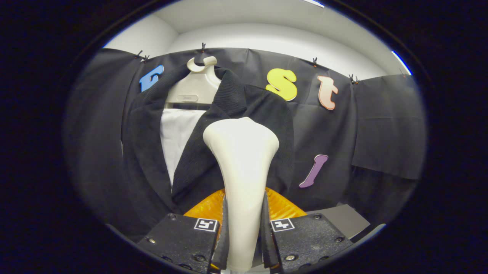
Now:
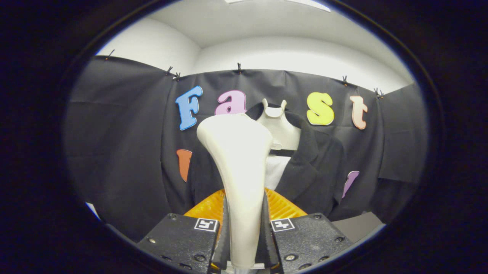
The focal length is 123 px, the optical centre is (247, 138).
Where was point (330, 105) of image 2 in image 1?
[293, 82]
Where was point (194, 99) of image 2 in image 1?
[155, 77]
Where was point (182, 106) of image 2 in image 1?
[143, 85]
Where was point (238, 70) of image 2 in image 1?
[202, 49]
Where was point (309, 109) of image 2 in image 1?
[268, 83]
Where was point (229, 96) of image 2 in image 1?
hidden
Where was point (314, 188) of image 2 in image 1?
hidden
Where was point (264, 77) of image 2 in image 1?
[226, 54]
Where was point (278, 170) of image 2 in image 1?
[190, 126]
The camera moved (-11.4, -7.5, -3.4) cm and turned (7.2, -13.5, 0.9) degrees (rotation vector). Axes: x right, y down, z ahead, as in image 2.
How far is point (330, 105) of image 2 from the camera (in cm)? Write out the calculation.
In image 1: (293, 82)
Lens distortion: too large to triangulate
Depth ≈ 63.3 cm
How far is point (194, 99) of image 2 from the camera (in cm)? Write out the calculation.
In image 1: (155, 77)
Lens distortion: too large to triangulate
Depth ≈ 81.0 cm
